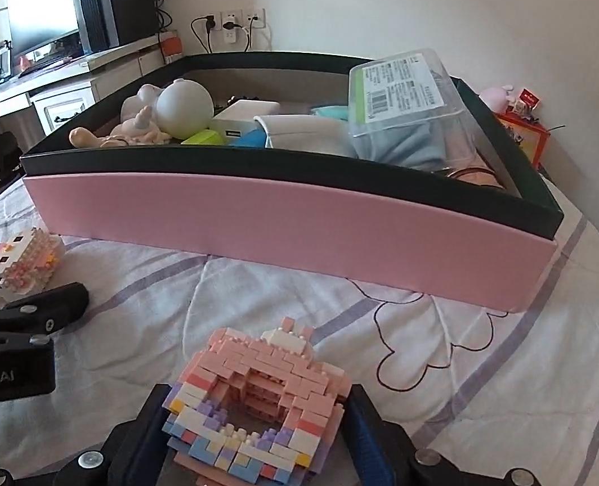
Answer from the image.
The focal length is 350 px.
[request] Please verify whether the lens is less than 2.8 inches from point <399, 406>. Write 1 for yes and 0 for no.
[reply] 0
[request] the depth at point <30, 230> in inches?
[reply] 5.8
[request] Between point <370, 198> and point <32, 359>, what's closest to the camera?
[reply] point <32, 359>
